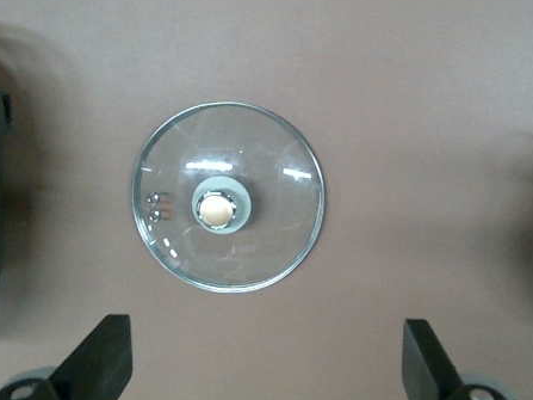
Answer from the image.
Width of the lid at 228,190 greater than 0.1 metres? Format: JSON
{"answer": true}
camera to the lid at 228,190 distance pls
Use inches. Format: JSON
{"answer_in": 20.9}
